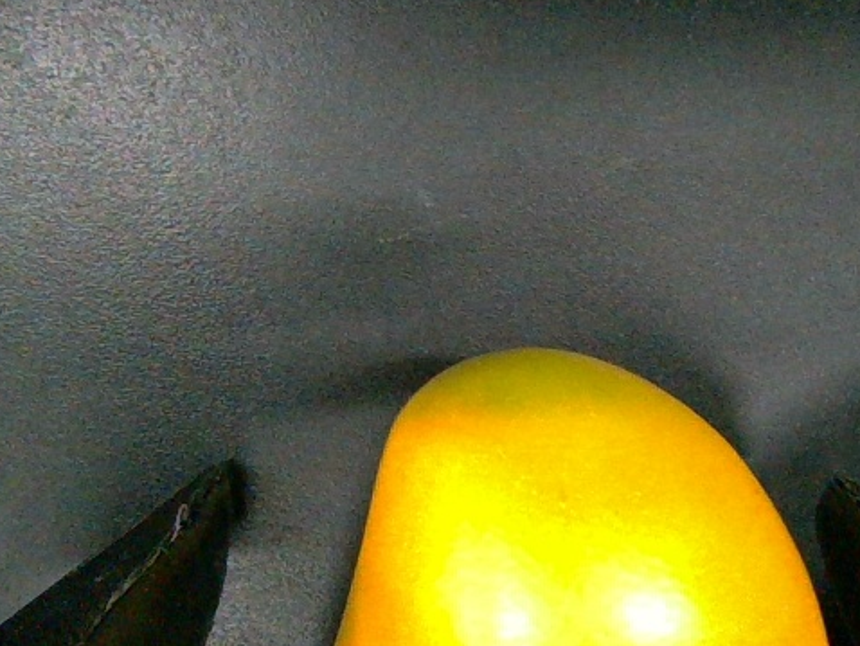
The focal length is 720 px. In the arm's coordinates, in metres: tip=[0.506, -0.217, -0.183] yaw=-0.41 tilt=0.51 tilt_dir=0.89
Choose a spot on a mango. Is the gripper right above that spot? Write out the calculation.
Mango: pixel (573, 601)
Where the gripper would land: (520, 498)
Offset right in the picture ≈ -0.003 m
Offset up in the picture ≈ 0.000 m
Picture right, in the arm's axes = (cos(yaw), sin(yaw)) = (cos(-0.41), sin(-0.41)) = (0.917, -0.399)
Picture up, in the arm's axes = (-sin(yaw), cos(yaw)) = (0.399, 0.917)
Move = offset right × picture right + offset up × picture up = -0.003 × (0.917, -0.399) + 0.000 × (0.399, 0.917) = (-0.003, 0.001) m
Goal = tip + move = (0.506, -0.217) + (-0.003, 0.001) = (0.503, -0.216) m
Length of the move = √((-0.003)² + 0.001²) = 0.003 m
Lined up (within 0.02 m)? 0.003 < 0.02, so yes
